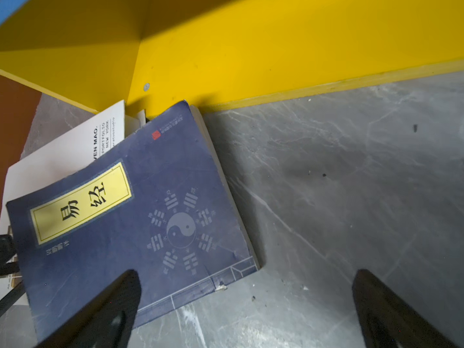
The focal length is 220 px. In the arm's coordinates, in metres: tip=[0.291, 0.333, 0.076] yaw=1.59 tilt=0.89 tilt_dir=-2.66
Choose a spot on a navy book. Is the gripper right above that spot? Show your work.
Navy book: at (143, 212)
Going straight down, the gripper lands at: (288, 262)
Error right in the picture ≈ -0.106 m
Error up in the picture ≈ 0.033 m
Picture right, in the arm's axes = (cos(yaw), sin(yaw)) = (cos(1.59), sin(1.59)) = (-0.019, 1.000)
Picture up, in the arm's axes = (-sin(yaw), cos(yaw)) = (-1.000, -0.019)
Move = error right * picture right + error up * picture up = -0.106 * (-0.019, 1.000) + 0.033 * (-1.000, -0.019) = (-0.031, -0.107) m
Target = tip + move = (0.291, 0.333) + (-0.031, -0.107) = (0.260, 0.226) m
Distance to move = sqrt((-0.031)^2 + (-0.107)^2) = 0.111 m
Lined up (within 0.02 m)? 0.111 >= 0.02, so no
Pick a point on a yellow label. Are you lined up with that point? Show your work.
Yellow label: at (71, 210)
Going straight down, the gripper lands at: (288, 262)
Error right in the picture ≈ -0.174 m
Error up in the picture ≈ 0.036 m
Picture right, in the arm's axes = (cos(yaw), sin(yaw)) = (cos(1.59), sin(1.59)) = (-0.019, 1.000)
Picture up, in the arm's axes = (-sin(yaw), cos(yaw)) = (-1.000, -0.019)
Move = error right * picture right + error up * picture up = -0.174 * (-0.019, 1.000) + 0.036 * (-1.000, -0.019) = (-0.033, -0.175) m
Target = tip + move = (0.291, 0.333) + (-0.033, -0.175) = (0.258, 0.158) m
Distance to move = sqrt((-0.033)^2 + (-0.175)^2) = 0.178 m
Lined up (within 0.02 m)? 0.178 >= 0.02, so no
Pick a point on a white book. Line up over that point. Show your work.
White book: at (69, 153)
Going straight down, the gripper lands at: (288, 262)
Error right in the picture ≈ -0.235 m
Error up in the picture ≈ 0.100 m
Picture right, in the arm's axes = (cos(yaw), sin(yaw)) = (cos(1.59), sin(1.59)) = (-0.019, 1.000)
Picture up, in the arm's axes = (-sin(yaw), cos(yaw)) = (-1.000, -0.019)
Move = error right * picture right + error up * picture up = -0.235 * (-0.019, 1.000) + 0.100 * (-1.000, -0.019) = (-0.096, -0.237) m
Target = tip + move = (0.291, 0.333) + (-0.096, -0.237) = (0.195, 0.096) m
Distance to move = sqrt((-0.096)^2 + (-0.237)^2) = 0.256 m
Lined up before the move (within 0.02 m)? 0.256 >= 0.02, so no
